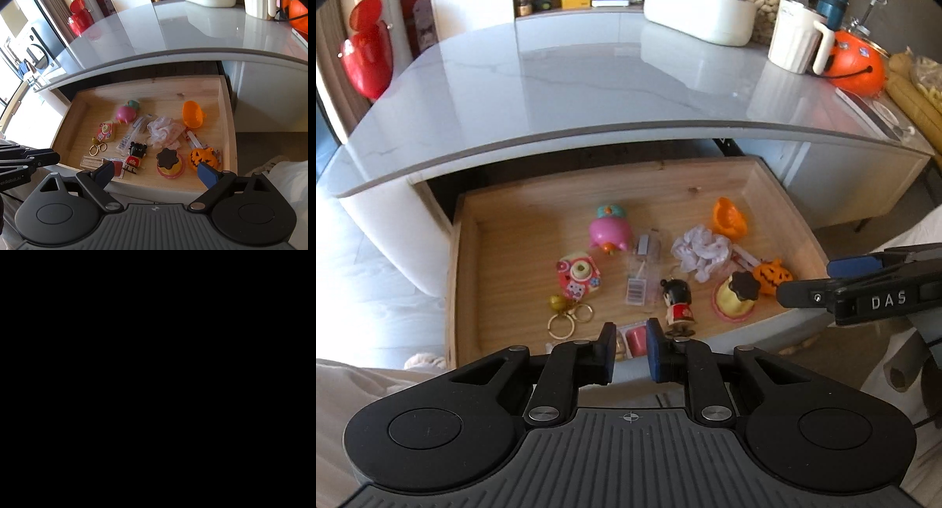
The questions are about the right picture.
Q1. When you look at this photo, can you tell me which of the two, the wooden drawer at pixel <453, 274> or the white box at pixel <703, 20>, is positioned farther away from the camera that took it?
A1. white box

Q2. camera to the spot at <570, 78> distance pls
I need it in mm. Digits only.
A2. 270

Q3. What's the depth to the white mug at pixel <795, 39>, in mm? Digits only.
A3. 329

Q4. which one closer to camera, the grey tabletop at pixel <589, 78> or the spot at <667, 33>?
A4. grey tabletop at pixel <589, 78>

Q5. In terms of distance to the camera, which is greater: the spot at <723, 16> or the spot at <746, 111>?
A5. spot at <723, 16>

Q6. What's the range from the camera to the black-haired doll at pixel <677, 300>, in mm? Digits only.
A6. 301

